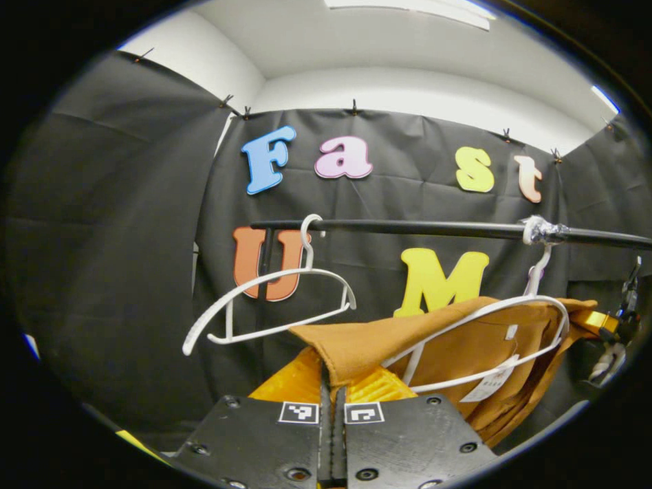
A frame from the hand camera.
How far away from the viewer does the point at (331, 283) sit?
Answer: 69.7 centimetres
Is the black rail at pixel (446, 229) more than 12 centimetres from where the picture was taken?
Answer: yes
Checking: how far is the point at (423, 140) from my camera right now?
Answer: 71.6 centimetres
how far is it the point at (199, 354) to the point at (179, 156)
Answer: 88.2 centimetres
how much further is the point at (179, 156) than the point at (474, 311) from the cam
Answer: 49.0 centimetres
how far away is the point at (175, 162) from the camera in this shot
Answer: 61.5 centimetres
